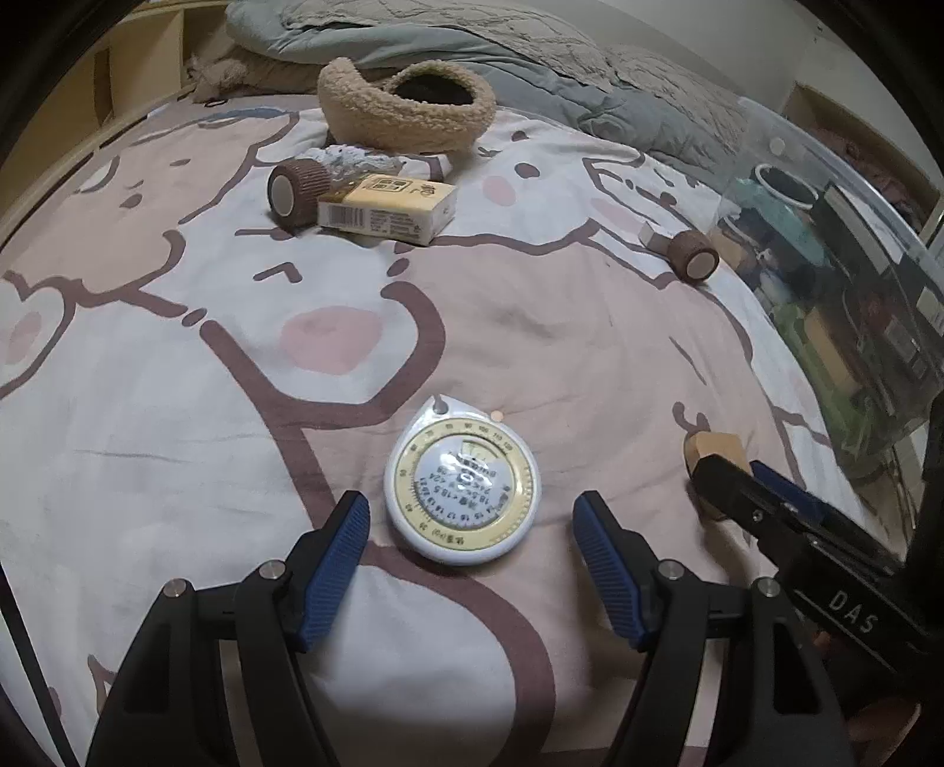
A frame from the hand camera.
Q1. Looking at the gripper camera image, is the round white tape measure wider than 2 centimeters?
A1. yep

Q2. Looking at the small yellow box at (378, 206), would the round white tape measure have to come closer to the camera or go farther from it to end up there?
A2. farther

Q3. Starting from the round white tape measure, which way in the image do you go to reach the small yellow box at (378, 206): up or down?
A3. up

Q4. Is the fuzzy beige slipper closer to the camera than the round white tape measure? Answer closer if so, farther if not.
A4. farther

Q5. Say whether the round white tape measure appears up or down from the fuzzy beige slipper in the image.
A5. down

